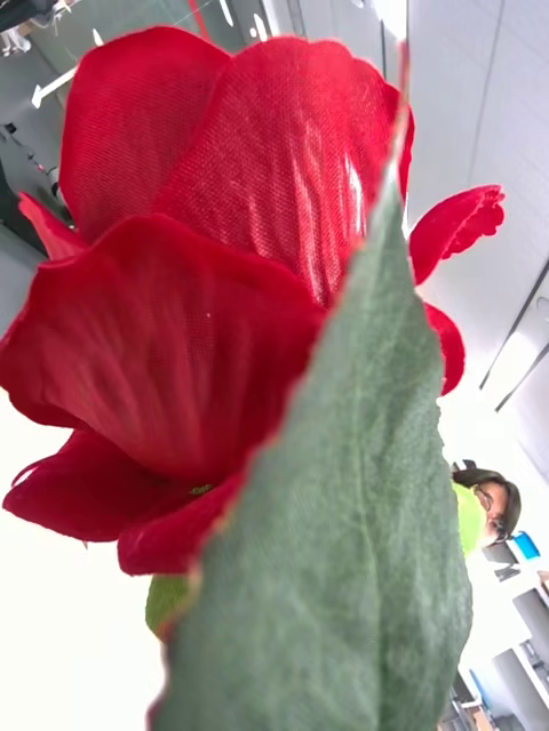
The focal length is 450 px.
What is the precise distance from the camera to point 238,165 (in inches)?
3.99

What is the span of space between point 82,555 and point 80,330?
0.476 meters

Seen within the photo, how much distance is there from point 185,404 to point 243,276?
0.033m

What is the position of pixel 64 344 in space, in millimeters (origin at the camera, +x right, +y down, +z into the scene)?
(-48, -5, 103)

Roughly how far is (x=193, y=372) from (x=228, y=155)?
0.050 m

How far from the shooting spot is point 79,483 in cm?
13.1

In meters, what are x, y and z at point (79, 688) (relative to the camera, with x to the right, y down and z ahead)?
(-0.172, 0.289, 0.396)

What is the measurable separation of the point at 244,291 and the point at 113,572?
528 millimetres

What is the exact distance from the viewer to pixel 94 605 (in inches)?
18.32

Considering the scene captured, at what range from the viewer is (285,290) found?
0.097 m

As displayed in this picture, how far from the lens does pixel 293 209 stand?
3.99 inches

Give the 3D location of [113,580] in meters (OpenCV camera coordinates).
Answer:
(-0.182, 0.249, 0.514)

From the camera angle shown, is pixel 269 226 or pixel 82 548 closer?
pixel 269 226

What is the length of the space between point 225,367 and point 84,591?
0.468m

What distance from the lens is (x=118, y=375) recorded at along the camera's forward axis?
10.5cm

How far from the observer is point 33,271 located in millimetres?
2358

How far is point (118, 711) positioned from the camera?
0.423m

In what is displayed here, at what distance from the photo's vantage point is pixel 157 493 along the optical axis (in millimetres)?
127

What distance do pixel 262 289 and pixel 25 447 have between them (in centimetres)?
48.4
